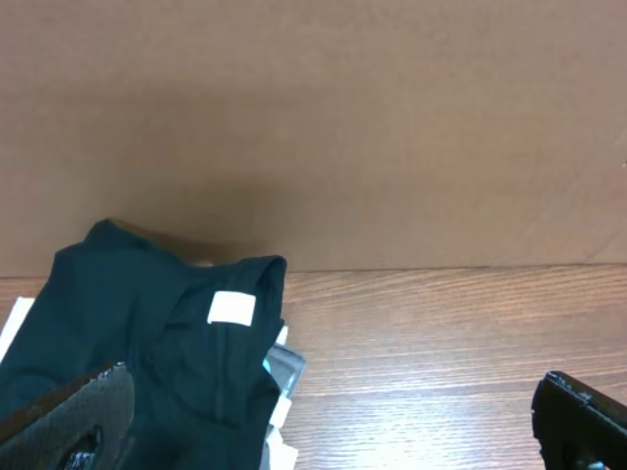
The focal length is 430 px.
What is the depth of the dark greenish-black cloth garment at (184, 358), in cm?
35.5
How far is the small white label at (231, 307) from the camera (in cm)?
36.0
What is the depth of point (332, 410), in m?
0.49
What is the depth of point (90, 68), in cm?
27.3
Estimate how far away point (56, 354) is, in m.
0.34
